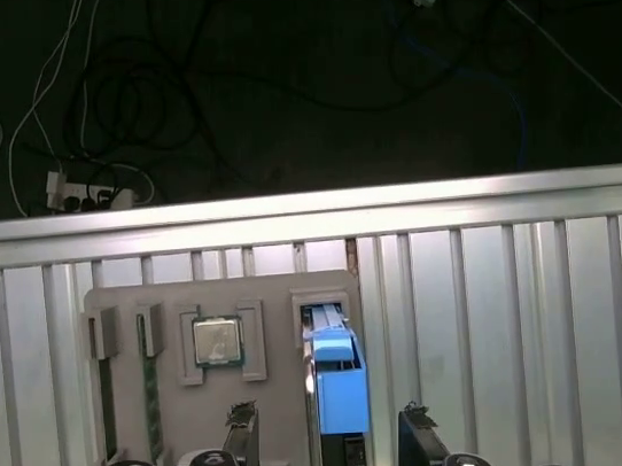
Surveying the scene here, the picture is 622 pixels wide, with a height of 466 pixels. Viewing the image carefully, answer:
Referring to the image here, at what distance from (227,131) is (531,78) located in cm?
78.8

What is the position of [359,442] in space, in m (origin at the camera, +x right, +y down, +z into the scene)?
(0.021, 0.090, 0.193)

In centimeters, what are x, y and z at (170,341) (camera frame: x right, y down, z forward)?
(-10.5, 8.1, 33.3)

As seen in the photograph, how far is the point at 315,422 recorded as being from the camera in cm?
19.7

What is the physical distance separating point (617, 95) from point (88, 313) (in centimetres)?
135.1

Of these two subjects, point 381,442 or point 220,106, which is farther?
point 220,106

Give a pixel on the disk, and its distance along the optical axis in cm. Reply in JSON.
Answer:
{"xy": [337, 381], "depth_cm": 18.9}

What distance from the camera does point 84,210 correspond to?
1134mm

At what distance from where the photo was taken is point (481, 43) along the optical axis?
1.182 metres

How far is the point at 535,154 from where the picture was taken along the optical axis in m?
1.187

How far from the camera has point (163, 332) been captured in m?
0.331

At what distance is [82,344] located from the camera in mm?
342

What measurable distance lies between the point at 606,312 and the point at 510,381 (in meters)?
0.090

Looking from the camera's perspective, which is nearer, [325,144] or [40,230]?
[40,230]

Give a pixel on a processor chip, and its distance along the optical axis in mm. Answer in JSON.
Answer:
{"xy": [217, 339], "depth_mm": 325}

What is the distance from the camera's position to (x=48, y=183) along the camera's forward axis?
1138mm

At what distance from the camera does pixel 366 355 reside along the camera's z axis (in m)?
0.346

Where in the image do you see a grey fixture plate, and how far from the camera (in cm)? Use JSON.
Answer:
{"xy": [279, 297], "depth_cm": 33.9}

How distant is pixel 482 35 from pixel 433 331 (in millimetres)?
1071
